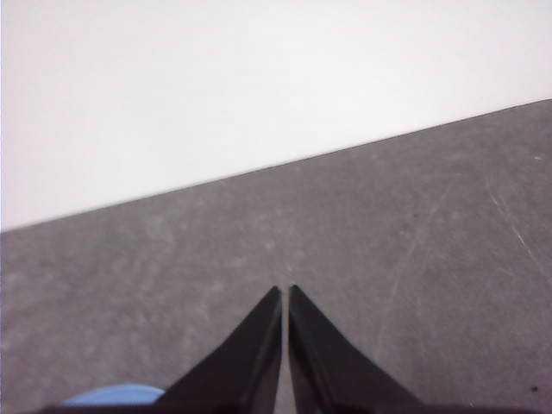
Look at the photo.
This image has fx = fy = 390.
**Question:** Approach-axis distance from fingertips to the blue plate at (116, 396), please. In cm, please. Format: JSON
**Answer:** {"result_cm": 13.5}

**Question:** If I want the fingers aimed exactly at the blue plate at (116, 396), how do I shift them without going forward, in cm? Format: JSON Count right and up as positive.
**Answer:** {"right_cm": -13.5, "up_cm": -18.6}

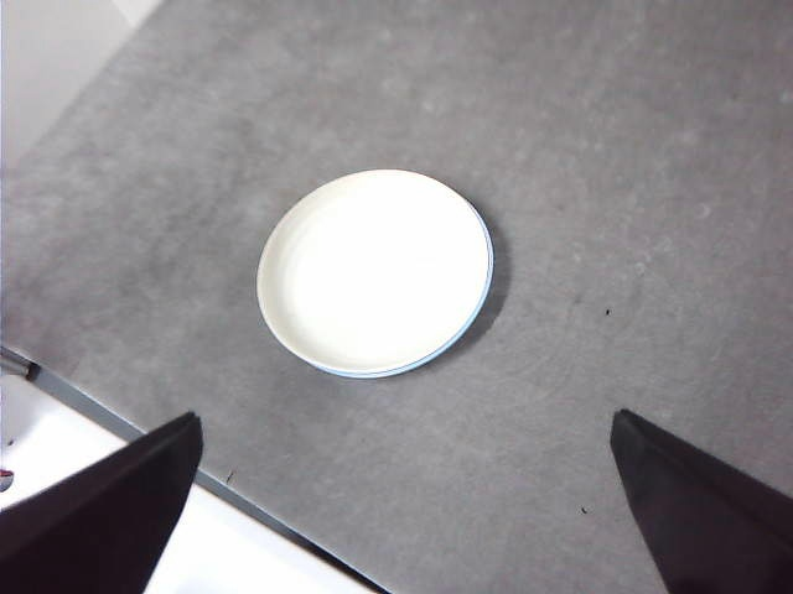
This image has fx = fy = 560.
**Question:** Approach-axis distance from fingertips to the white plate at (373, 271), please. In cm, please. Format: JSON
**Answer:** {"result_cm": 37.0}

